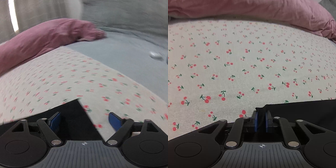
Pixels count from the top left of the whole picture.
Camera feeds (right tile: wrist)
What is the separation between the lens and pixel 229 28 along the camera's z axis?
296mm

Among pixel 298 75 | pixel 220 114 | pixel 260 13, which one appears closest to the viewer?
pixel 220 114

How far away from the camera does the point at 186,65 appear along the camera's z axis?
181 mm

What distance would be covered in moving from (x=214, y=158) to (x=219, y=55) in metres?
0.206

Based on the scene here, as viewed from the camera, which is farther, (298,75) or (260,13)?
(260,13)

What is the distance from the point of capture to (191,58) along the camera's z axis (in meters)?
0.194

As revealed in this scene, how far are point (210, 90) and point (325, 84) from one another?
29.7 cm

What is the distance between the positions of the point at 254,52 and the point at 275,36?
5.39 inches

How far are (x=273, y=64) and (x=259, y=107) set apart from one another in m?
0.122

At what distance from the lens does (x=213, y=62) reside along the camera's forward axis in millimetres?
202

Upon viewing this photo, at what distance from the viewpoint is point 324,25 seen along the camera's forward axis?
52.1 cm

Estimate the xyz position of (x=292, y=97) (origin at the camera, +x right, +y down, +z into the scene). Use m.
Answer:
(0.080, 0.026, 0.198)

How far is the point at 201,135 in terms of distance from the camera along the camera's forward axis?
6.4 centimetres

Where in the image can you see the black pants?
[319,114]

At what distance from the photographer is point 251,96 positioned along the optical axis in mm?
179

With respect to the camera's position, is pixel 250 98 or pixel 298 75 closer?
pixel 250 98

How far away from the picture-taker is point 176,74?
0.163 metres

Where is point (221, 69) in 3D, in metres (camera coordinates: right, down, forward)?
(-0.059, -0.028, 0.197)
